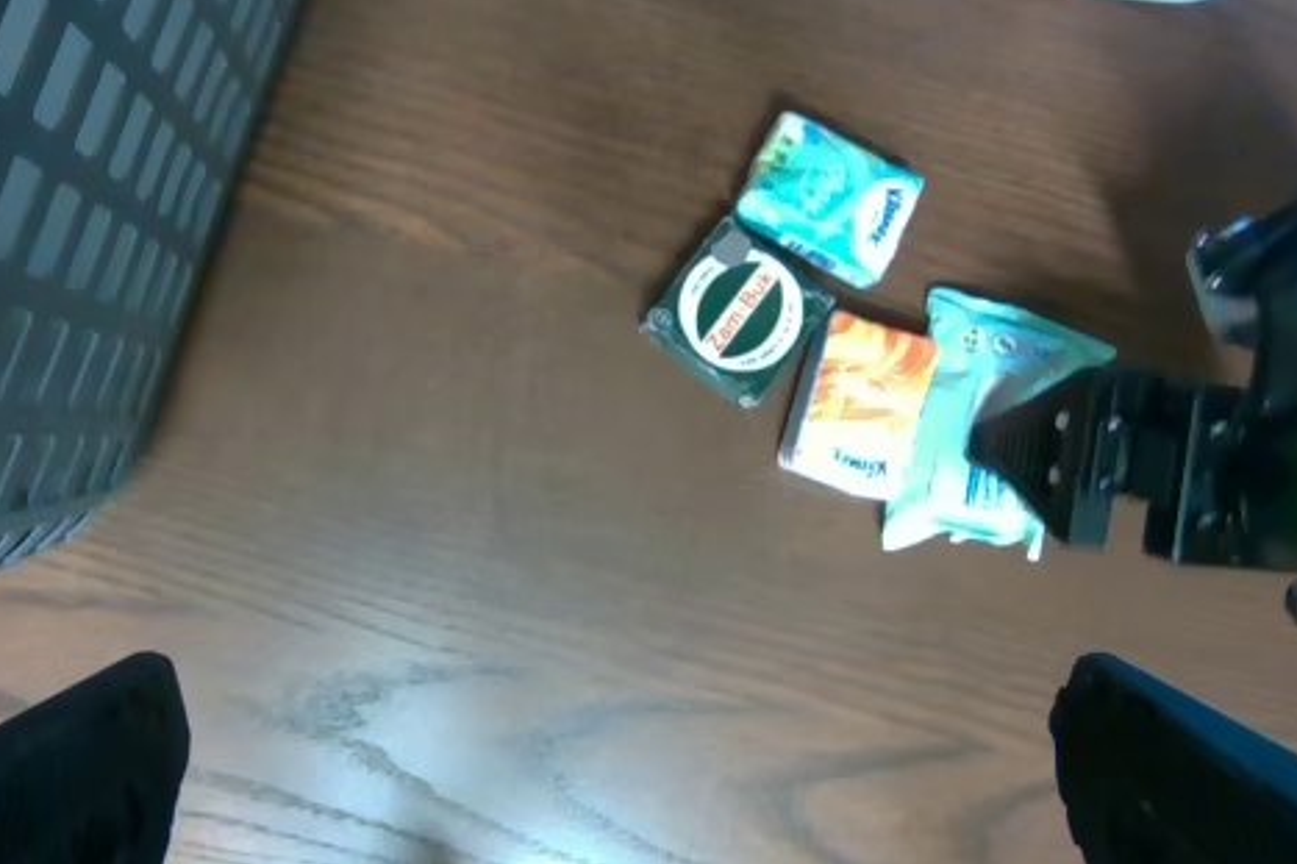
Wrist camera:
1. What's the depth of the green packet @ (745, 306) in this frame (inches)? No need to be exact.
The depth is 16 in.
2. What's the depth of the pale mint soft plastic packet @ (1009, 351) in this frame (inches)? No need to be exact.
The depth is 16 in.
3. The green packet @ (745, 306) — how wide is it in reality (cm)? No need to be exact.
6 cm, roughly.
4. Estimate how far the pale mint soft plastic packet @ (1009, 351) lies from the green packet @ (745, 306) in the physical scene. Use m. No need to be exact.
Just about 0.12 m.
